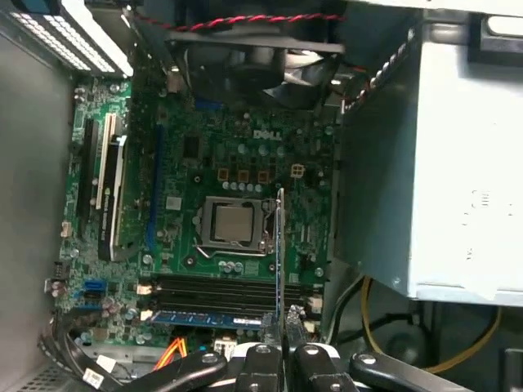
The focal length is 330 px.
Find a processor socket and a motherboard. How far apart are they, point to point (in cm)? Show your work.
Processor socket: at (237, 224), depth ≈ 29.4 cm
Motherboard: at (178, 247), depth ≈ 29.7 cm
Difference in the image plane ≈ 5.8 cm
Depth difference = 29.7 - 29.4 = 0.3 cm
Straight-line distance = sqrt(difference in the image plane^2 + depth difference^2) = sqrt(5.8^2 + 0.3^2) = 5.8 cm
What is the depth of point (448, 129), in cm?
16.1
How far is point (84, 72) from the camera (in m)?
0.294
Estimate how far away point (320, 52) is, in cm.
16.4
